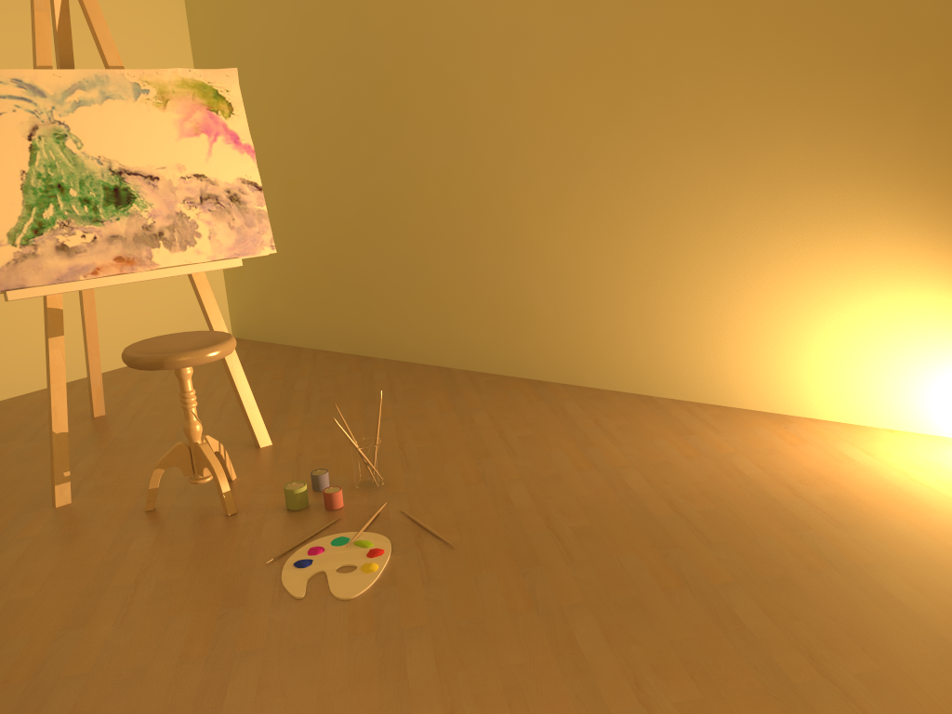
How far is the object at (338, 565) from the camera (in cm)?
229.8
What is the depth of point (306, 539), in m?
2.44
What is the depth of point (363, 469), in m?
2.74
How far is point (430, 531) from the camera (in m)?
2.47
